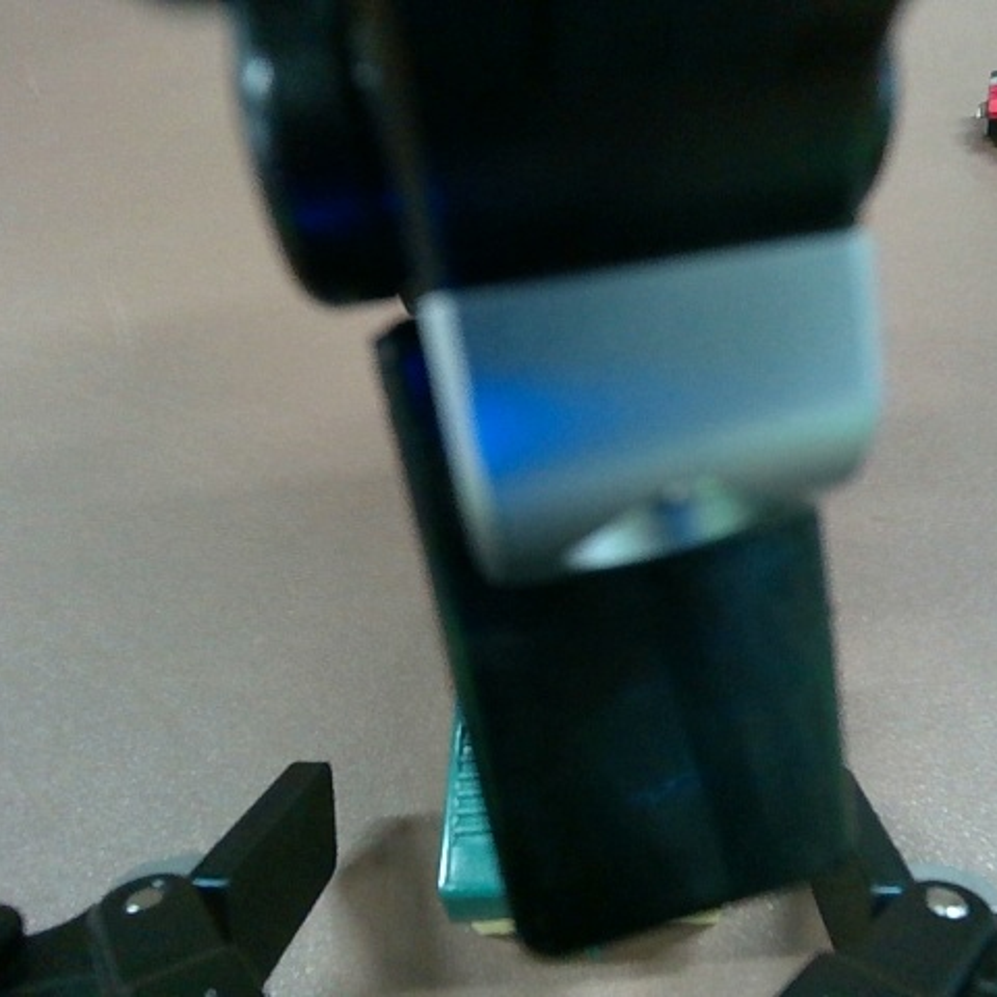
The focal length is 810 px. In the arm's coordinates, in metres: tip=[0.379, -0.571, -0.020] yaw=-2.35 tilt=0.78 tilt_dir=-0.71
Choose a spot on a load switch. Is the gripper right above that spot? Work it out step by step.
Load switch: at (466, 865)
Going straight down, the gripper lands at: (570, 811)
Offset right in the image ≈ -0.010 m
Offset up in the image ≈ -0.021 m
Image right, in the arm's axes = (cos(yaw), sin(yaw)) = (cos(-2.35), sin(-2.35)) = (-0.703, -0.711)
Image up, in the arm's axes = (-sin(yaw), cos(yaw)) = (0.711, -0.703)
Move = offset right × image right + offset up × image up = -0.010 × (-0.703, -0.711) + (-0.021) × (0.711, -0.703) = (-0.008, 0.022) m
Goal = tip + move = (0.379, -0.571) + (-0.008, 0.022) = (0.371, -0.549) m
Length of the move = √((-0.008)² + 0.022²) = 0.023 m
Lined up (within 0.02 m)? 0.023 ≥ 0.02, so no
